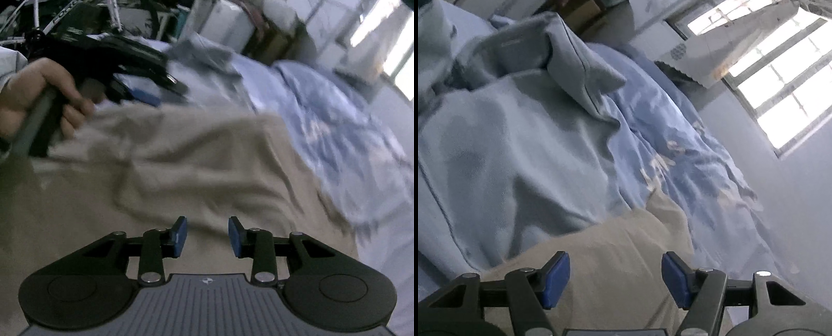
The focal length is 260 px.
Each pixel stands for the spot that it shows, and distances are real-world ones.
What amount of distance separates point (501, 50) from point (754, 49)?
4.482 feet

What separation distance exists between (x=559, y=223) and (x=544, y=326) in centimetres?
15.2

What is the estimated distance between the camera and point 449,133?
0.150 m

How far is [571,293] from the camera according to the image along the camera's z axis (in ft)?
0.515

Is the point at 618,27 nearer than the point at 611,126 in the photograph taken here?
No

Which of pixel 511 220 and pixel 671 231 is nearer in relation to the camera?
pixel 511 220

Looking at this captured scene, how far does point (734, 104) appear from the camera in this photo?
3.878 ft

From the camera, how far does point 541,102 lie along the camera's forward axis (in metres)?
0.261

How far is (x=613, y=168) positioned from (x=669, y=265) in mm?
221

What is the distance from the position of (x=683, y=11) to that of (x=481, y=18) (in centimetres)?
111.8

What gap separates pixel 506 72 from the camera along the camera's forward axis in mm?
237

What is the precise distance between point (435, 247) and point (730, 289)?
14.5 centimetres

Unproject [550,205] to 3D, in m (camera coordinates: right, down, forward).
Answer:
(-0.058, 0.029, 0.199)

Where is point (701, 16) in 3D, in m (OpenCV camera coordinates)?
(0.426, -0.849, 1.247)

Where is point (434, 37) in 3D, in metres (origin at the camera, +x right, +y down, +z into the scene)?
(-0.163, -0.120, 0.166)

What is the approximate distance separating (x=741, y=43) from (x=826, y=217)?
96.4 centimetres

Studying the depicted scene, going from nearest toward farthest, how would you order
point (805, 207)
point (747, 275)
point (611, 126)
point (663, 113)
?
point (611, 126), point (747, 275), point (663, 113), point (805, 207)

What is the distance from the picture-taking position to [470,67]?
0.667 ft

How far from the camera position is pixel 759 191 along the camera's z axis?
3.821 ft

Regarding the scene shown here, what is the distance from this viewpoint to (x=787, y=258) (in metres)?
0.949

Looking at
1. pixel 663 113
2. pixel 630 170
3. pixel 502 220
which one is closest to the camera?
pixel 502 220

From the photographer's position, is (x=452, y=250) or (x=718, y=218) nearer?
(x=452, y=250)

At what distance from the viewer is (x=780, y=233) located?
3.734 feet
